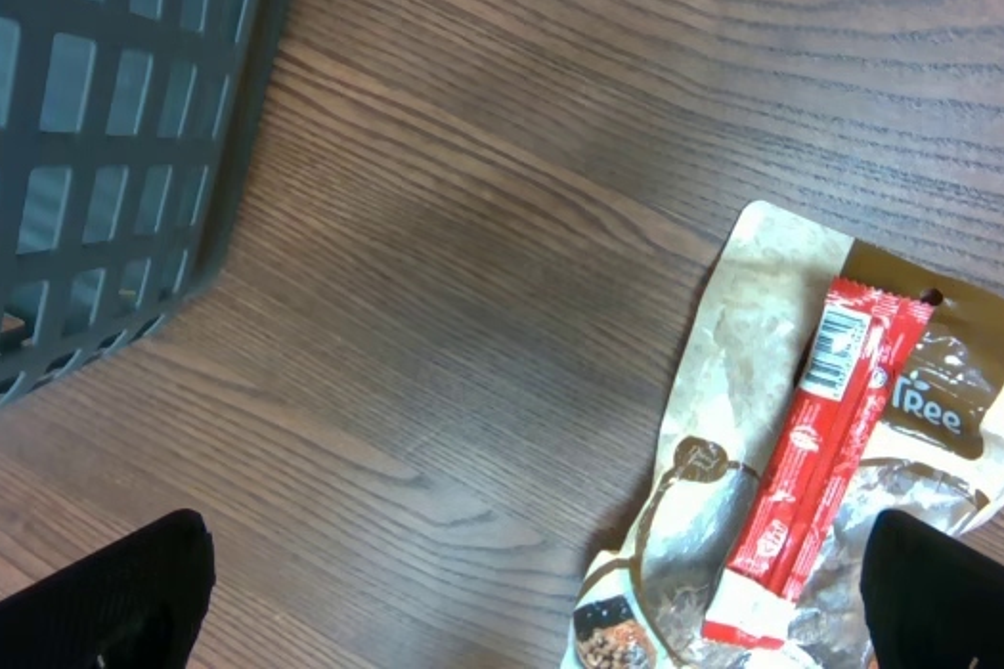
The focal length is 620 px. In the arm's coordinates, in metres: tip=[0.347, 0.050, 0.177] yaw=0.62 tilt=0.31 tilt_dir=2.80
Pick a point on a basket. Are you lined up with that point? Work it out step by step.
Basket: pixel (65, 153)
Going straight down, the gripper lands at: (599, 322)
Error right in the picture ≈ -0.143 m
Error up in the picture ≈ 0.064 m
Picture right, in the arm's axes = (cos(yaw), sin(yaw)) = (cos(0.62), sin(0.62)) = (0.814, 0.581)
Picture up, in the arm's axes = (-sin(yaw), cos(yaw)) = (-0.581, 0.814)
Move = error right × picture right + error up × picture up = -0.143 × (0.814, 0.581) + 0.064 × (-0.581, 0.814) = (-0.154, -0.031) m
New position = tip + move = (0.347, 0.050) + (-0.154, -0.031) = (0.193, 0.019) m
Distance to move = √((-0.154)² + (-0.031)²) = 0.157 m
Lined up (within 0.02 m)? 0.157 ≥ 0.02, so no
